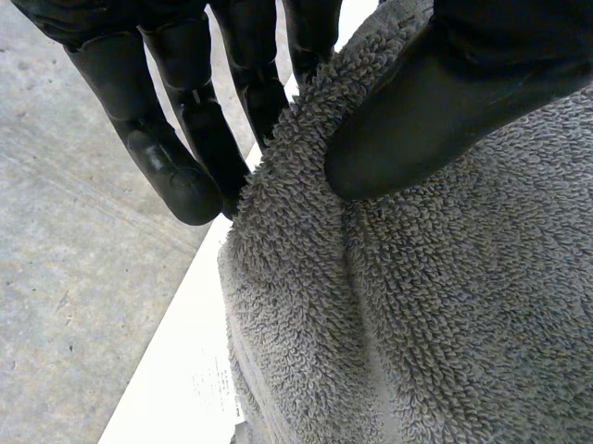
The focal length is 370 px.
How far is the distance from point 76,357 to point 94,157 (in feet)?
0.978

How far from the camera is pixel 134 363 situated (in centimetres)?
56.6

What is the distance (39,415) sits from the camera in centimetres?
49.0

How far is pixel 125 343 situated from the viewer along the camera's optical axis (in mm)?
561

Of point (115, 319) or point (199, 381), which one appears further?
point (115, 319)

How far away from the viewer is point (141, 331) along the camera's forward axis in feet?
1.890

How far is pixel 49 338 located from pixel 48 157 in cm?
25.7

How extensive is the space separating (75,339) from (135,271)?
0.412 feet

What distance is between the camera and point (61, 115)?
533 millimetres

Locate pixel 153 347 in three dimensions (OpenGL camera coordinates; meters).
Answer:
(-0.224, -0.191, -0.564)

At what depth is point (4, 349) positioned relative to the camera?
1.554 feet

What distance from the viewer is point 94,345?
53.6 cm

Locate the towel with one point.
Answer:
(417,304)

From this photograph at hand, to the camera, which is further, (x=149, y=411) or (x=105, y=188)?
(x=105, y=188)

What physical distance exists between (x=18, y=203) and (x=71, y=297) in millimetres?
149

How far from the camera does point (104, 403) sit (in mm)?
537

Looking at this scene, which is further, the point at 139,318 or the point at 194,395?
the point at 139,318

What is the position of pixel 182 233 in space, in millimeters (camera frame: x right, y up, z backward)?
(-199, -15, -629)
